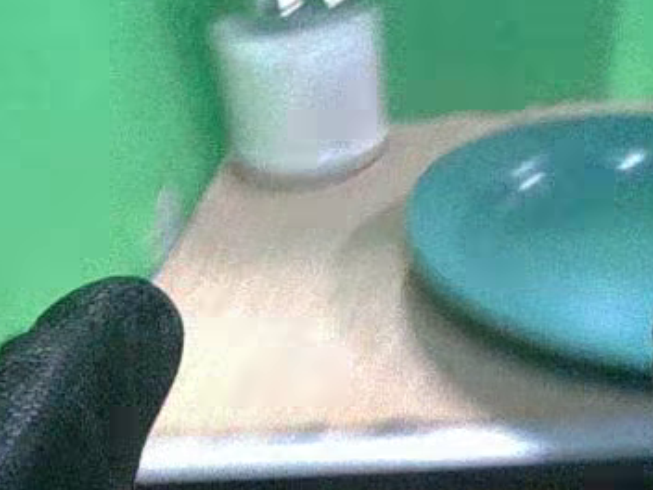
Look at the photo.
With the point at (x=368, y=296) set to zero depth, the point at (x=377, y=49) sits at 0.11 metres.
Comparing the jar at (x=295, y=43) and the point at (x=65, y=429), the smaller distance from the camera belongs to the point at (x=65, y=429).
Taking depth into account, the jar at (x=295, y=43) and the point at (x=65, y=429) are 0.39 metres apart.
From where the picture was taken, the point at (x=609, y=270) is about 0.35 metres away.
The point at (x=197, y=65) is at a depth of 0.48 metres.
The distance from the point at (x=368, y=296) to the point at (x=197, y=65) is 0.20 metres.
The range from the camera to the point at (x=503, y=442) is 0.28 metres.
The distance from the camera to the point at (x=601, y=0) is 0.50 metres.
